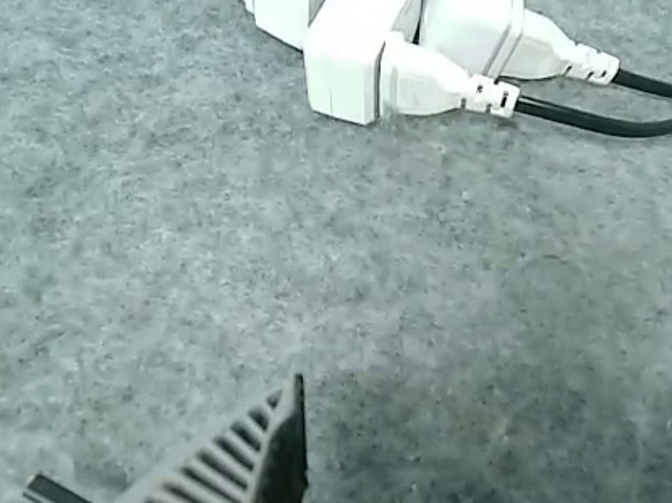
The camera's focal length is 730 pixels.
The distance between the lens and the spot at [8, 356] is 14.8 cm.
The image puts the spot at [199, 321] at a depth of 15.2 cm.
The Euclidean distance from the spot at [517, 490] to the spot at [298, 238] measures 6.9 cm.
